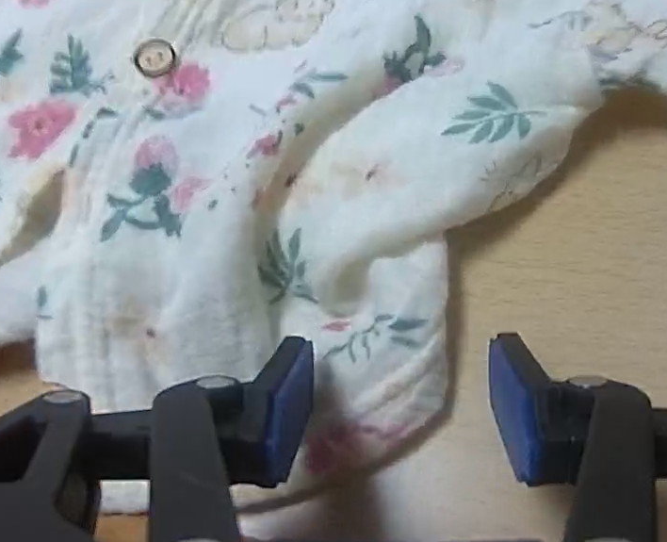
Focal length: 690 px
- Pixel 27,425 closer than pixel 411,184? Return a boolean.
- true
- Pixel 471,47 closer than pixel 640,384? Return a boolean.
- false
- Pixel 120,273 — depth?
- It's 20 cm away.
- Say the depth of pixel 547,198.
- Approximately 19 cm.
